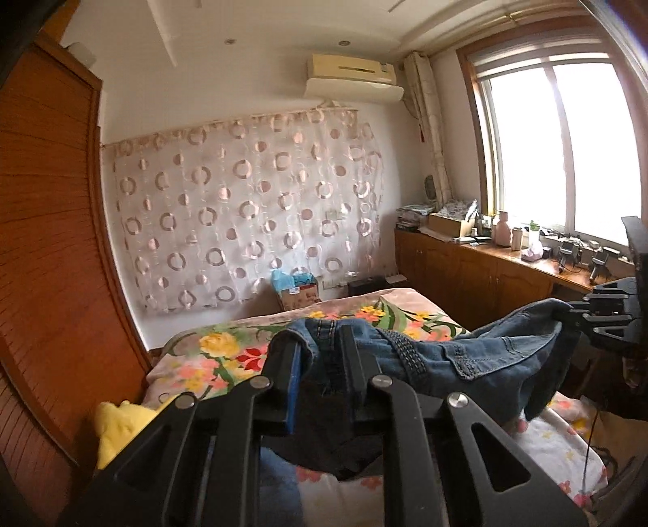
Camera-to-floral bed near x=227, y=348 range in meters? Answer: 1.097 m.
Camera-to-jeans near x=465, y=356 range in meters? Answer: 0.117 m.
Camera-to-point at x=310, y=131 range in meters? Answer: 1.749 m.
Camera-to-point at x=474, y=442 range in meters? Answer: 0.045 m.
